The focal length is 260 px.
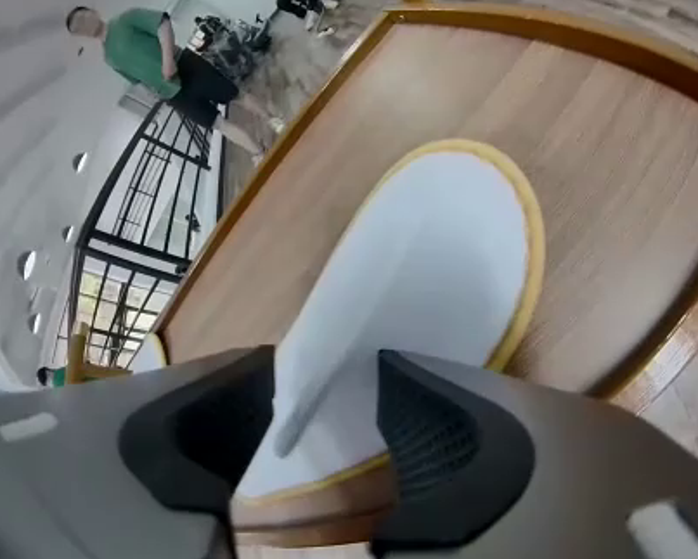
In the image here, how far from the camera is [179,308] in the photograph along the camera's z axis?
1.062ft

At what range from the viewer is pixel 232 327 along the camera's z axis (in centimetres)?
21.8

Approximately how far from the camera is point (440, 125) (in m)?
0.124

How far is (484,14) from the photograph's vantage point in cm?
9.7

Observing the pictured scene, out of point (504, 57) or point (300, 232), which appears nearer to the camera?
point (504, 57)

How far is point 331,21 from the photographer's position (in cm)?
176.0

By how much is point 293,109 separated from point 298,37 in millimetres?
1599

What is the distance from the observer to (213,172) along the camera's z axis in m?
2.455

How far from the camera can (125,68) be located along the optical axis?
2.924 feet

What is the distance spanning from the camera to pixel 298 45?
2128 mm

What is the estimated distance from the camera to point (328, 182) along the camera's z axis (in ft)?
0.587

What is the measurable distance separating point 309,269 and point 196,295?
0.655 feet

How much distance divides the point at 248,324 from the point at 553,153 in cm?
21.9

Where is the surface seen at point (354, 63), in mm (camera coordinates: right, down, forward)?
(8, -199, 191)

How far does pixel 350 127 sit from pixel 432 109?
6.9 cm

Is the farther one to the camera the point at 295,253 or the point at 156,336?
the point at 156,336

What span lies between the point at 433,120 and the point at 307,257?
4.65 inches

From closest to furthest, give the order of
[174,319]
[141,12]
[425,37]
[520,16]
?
1. [520,16]
2. [425,37]
3. [174,319]
4. [141,12]

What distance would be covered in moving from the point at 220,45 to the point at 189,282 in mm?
4424

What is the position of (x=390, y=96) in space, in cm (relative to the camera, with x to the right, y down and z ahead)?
(3.2, -12.7, 15.4)

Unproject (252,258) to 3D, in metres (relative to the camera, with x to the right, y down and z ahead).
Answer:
(-0.085, -0.016, 0.222)

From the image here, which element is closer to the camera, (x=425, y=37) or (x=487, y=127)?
(x=487, y=127)

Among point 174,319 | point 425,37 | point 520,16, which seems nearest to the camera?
point 520,16
